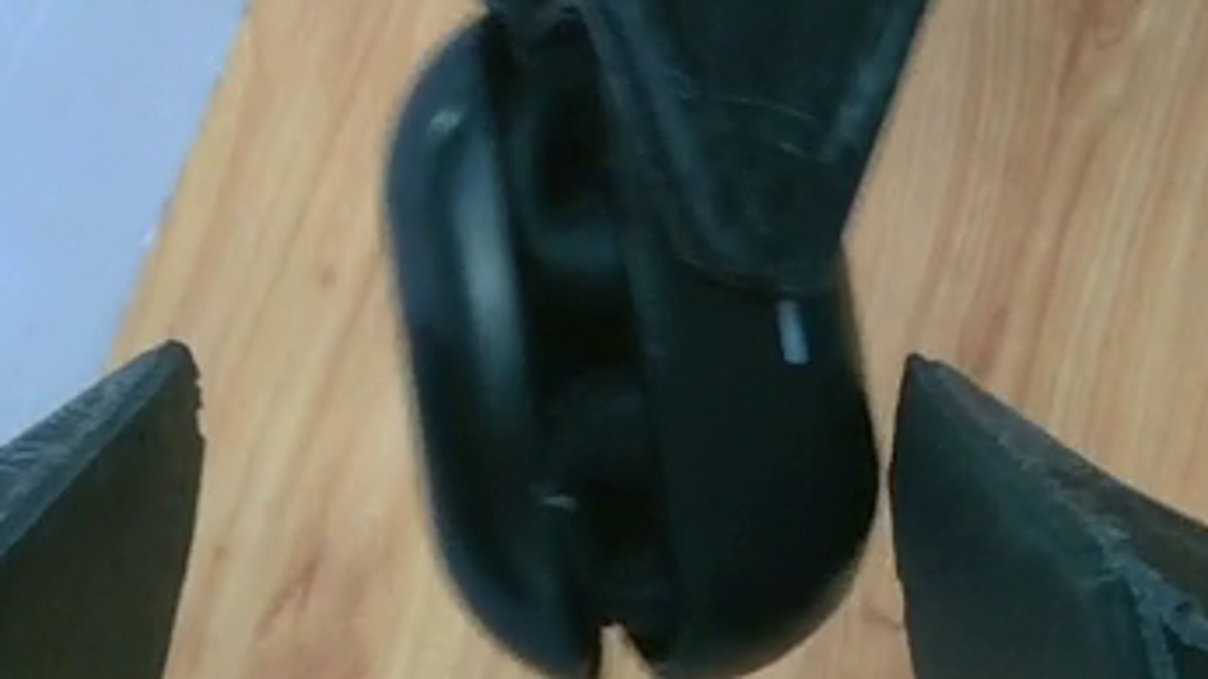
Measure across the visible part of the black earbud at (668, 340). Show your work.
Actual size ≈ 4.0 cm
Edges: (414, 378), (847, 314)
Size in the image = √((847 - 414)² + (378 - 314)²) = 438 px
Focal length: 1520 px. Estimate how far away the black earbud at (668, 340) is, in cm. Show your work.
Distance = focal length × actual size / size in the image = 1520 × 4.0 / 438 = 13.9 cm
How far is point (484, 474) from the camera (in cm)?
13.7
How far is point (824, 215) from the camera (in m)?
0.134
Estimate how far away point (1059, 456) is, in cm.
11.5
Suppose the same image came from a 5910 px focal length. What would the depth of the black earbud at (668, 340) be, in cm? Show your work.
Distance = focal length × actual size / size in the image = 5910 × 4.0 / 438 = 54.0 cm
